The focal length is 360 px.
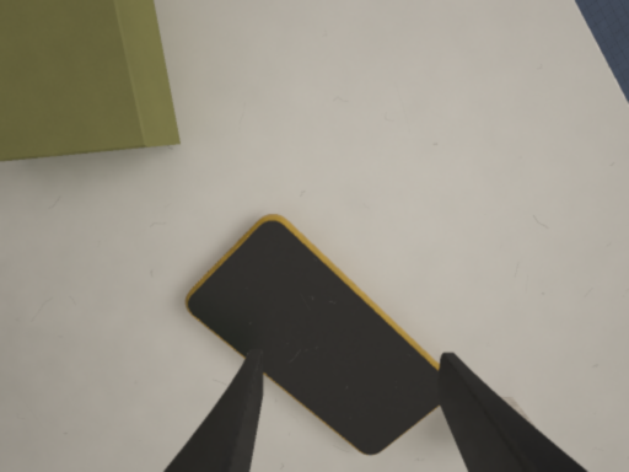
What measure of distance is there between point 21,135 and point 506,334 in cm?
25.4

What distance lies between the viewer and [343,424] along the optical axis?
217 millimetres

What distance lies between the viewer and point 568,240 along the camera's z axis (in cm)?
19.8

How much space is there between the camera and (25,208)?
0.186 meters

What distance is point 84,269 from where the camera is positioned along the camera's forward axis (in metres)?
0.196

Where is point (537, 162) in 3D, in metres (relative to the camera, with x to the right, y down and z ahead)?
(0.114, -0.037, 0.186)

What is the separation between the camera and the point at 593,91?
0.178 meters

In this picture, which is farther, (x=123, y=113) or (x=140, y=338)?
(x=140, y=338)

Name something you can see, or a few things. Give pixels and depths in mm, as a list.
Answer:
- phone [317,336]: 201 mm
- box [82,79]: 133 mm

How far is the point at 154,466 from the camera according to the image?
0.232 m

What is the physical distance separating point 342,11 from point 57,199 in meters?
0.167

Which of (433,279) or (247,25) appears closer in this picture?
(247,25)

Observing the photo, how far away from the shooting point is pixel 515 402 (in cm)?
22.0

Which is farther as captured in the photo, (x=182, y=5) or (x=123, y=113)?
(x=182, y=5)

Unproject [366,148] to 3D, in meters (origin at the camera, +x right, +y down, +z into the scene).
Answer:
(0.026, -0.044, 0.182)

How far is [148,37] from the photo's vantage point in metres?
0.152

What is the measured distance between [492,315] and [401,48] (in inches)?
5.97

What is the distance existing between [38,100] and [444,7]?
0.173 meters
